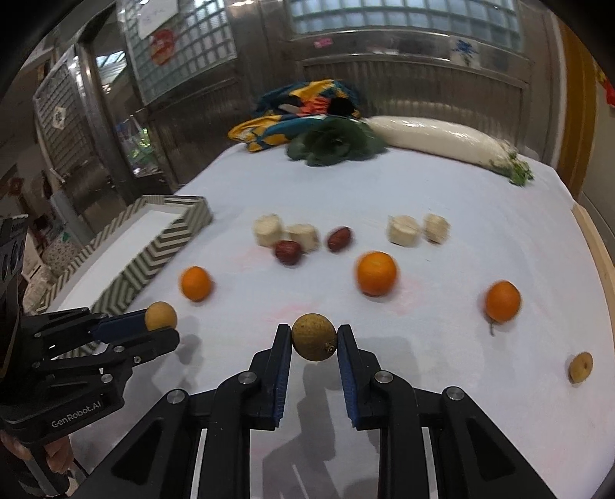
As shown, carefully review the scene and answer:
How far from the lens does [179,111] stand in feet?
2.358

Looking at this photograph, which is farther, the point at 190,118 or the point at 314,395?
the point at 190,118

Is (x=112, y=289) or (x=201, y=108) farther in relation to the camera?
(x=201, y=108)

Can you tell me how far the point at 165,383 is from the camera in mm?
150

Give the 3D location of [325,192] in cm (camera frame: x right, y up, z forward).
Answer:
(2.2, 10.7, 30.2)

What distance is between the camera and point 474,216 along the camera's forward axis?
227mm

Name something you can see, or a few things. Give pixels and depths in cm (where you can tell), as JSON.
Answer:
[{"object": "brownish round fruit", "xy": [313, 342], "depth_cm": 11.1}, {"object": "small tan fruit", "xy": [580, 367]}]

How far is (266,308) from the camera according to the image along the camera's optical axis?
0.188m

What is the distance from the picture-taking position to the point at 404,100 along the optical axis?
460 millimetres

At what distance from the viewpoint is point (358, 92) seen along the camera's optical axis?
19.42 inches

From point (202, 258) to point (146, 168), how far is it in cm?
187.0

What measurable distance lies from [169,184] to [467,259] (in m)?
1.410

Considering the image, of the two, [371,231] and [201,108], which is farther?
[201,108]

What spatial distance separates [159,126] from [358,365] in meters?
1.280

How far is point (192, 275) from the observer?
0.640 feet

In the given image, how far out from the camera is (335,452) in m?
0.108

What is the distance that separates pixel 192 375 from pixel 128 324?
64 millimetres

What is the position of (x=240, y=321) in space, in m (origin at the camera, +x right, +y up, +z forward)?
(-0.056, -0.040, 0.184)
